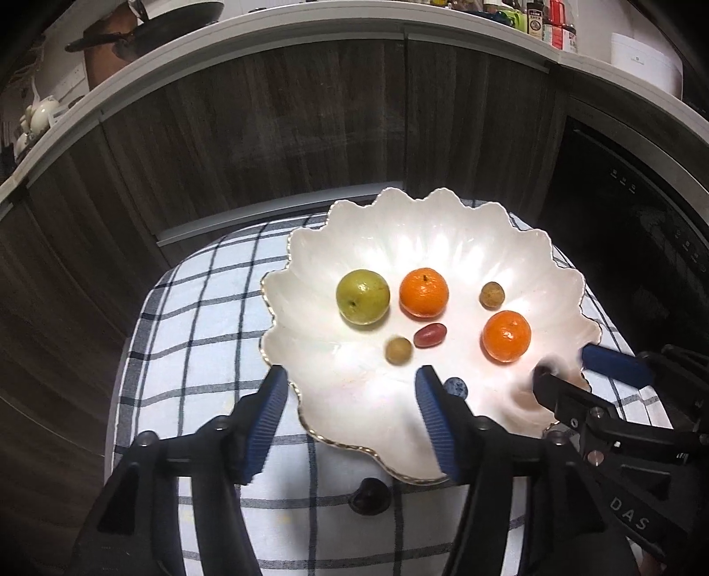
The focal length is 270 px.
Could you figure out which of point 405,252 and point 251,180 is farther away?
point 251,180
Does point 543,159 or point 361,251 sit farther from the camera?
point 543,159
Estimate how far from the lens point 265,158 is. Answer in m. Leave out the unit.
0.450
